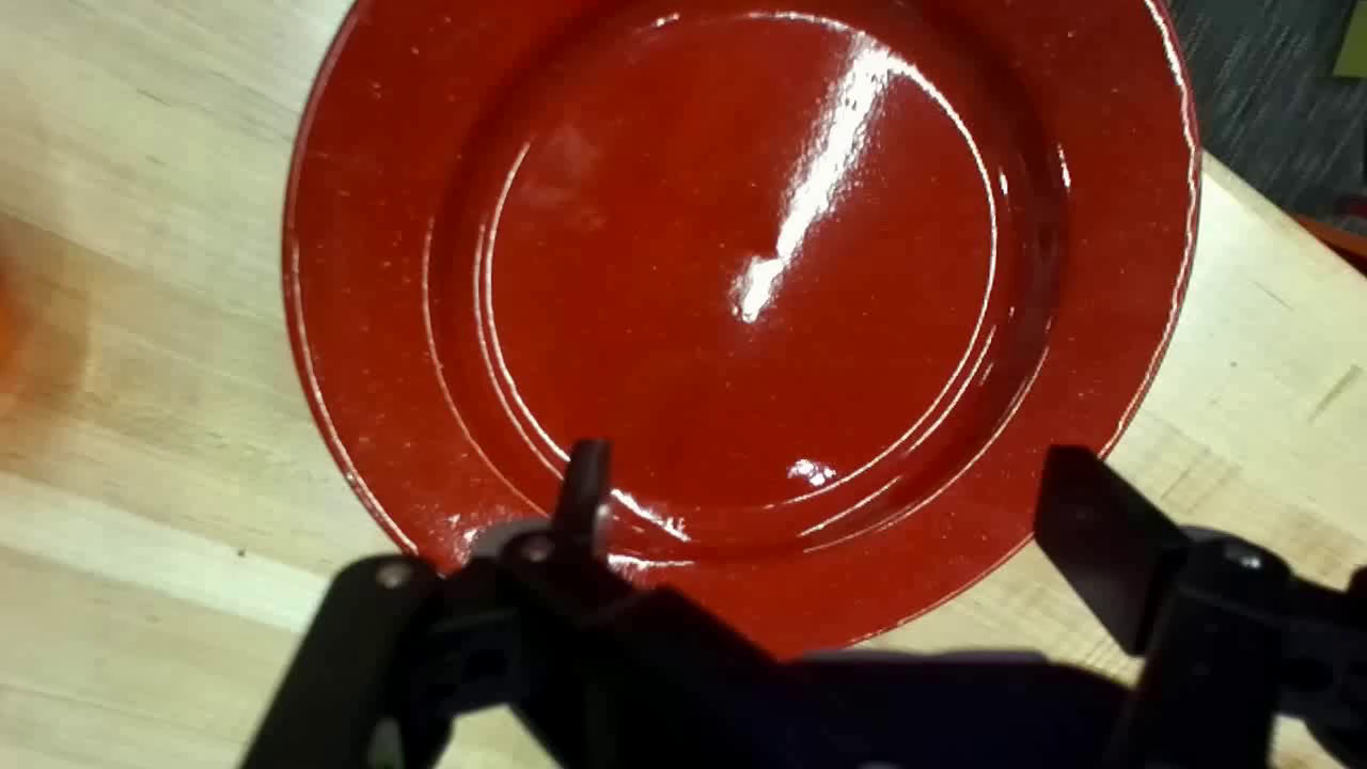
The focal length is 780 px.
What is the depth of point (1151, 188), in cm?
21.9
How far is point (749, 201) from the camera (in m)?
0.22
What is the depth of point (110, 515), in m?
0.24
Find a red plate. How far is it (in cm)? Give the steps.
Location: (738, 351)
Opposite edges: (288, 327), (1174, 327)
Size in the image = 1174 - 288 = 886 px
Actual size: about 24.6 cm
Distance = focal length * actual size / size in the image = 780 * 24.6 / 886 = 21.7 cm
